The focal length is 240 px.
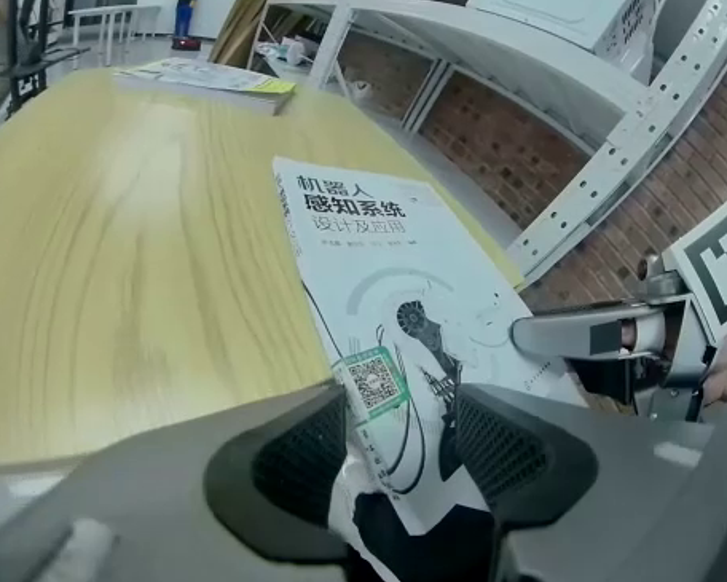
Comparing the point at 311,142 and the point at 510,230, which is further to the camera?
the point at 510,230

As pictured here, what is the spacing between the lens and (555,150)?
2.102 feet

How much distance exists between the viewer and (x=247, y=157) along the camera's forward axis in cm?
19.8

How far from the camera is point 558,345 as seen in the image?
0.423 feet

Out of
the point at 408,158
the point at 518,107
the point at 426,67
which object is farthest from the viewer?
the point at 426,67

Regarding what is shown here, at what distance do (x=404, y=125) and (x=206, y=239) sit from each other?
1312 mm

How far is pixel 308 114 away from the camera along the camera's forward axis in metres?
0.32

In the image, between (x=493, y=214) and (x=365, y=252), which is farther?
(x=493, y=214)

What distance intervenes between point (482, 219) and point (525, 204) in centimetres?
31.8

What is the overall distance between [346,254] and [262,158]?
136 millimetres

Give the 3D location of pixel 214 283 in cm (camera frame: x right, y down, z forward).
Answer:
(-8.0, -0.3, 12.1)

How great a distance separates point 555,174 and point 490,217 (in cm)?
34.4

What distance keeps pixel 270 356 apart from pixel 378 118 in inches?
48.37

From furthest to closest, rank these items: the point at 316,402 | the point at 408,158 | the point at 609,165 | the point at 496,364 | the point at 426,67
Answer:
the point at 426,67 > the point at 408,158 > the point at 609,165 > the point at 496,364 > the point at 316,402

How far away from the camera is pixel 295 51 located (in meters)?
1.04

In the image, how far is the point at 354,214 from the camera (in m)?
0.20

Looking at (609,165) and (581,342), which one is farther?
(609,165)

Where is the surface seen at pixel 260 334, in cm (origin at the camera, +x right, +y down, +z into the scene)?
(-5.0, 2.1, 11.5)

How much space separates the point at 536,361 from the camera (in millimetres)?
162

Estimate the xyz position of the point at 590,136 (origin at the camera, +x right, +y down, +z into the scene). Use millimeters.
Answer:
(682, -464, 450)

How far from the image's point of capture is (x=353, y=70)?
1.38m

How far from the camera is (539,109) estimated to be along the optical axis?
0.58 m

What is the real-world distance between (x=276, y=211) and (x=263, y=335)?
97mm
